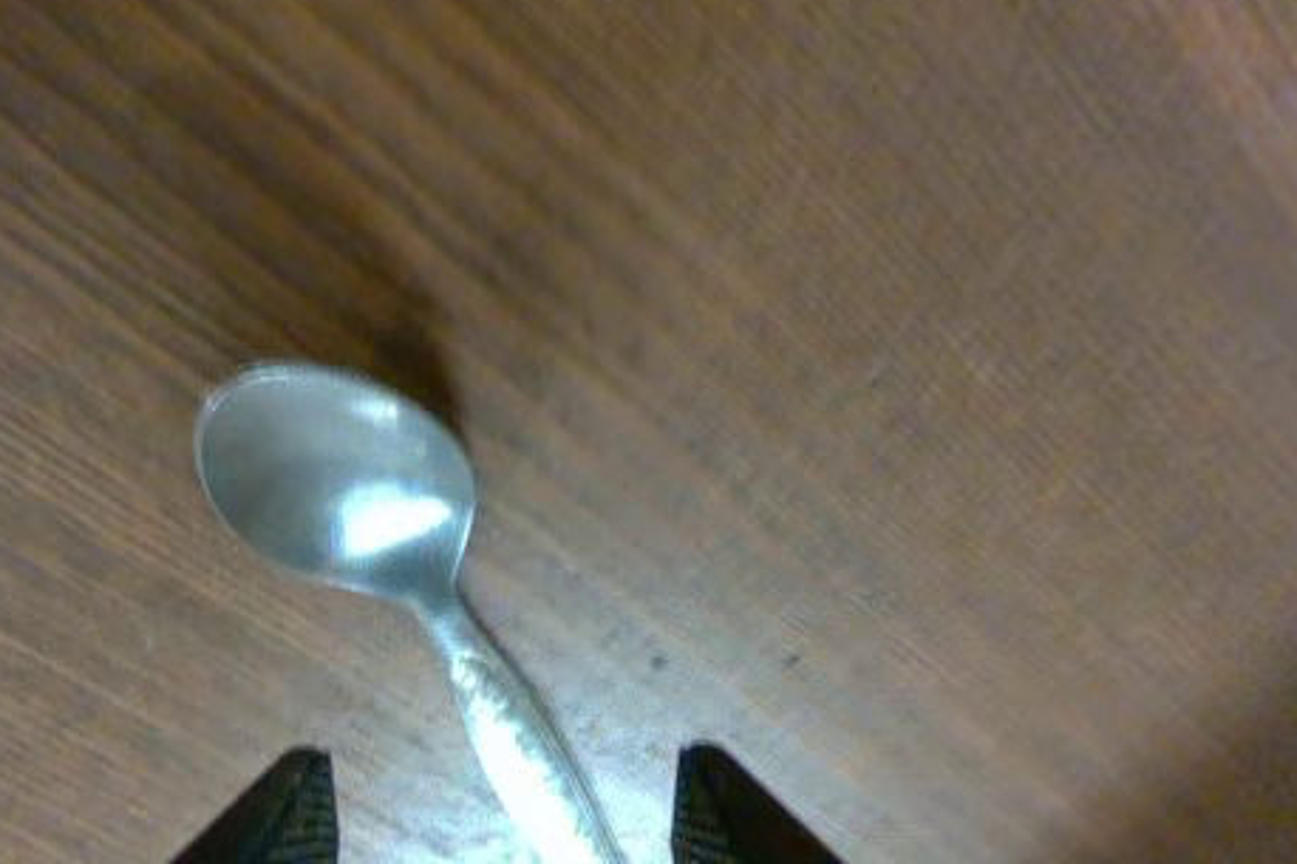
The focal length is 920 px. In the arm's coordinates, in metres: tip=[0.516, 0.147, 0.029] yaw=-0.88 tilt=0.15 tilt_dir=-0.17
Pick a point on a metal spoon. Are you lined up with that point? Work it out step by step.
Metal spoon: pixel (335, 468)
Where the gripper would land: (476, 623)
Gap right in the picture ~ -0.018 m
Gap up in the picture ~ 0.025 m
Picture right, in the arm's axes = (cos(yaw), sin(yaw)) = (cos(-0.88), sin(-0.88)) = (0.637, -0.771)
Picture up, in the arm's axes = (-sin(yaw), cos(yaw)) = (0.771, 0.637)
Move = gap right * picture right + gap up * picture up = -0.018 * (0.637, -0.771) + 0.025 * (0.771, 0.637) = (0.008, 0.030) m
Target = tip + move = (0.516, 0.147) + (0.008, 0.030) = (0.524, 0.177) m
Length of the move = sqrt(0.008**2 + 0.030**2) = 0.031 m
Lined up (within 0.02 m)? 0.031 >= 0.02, so no
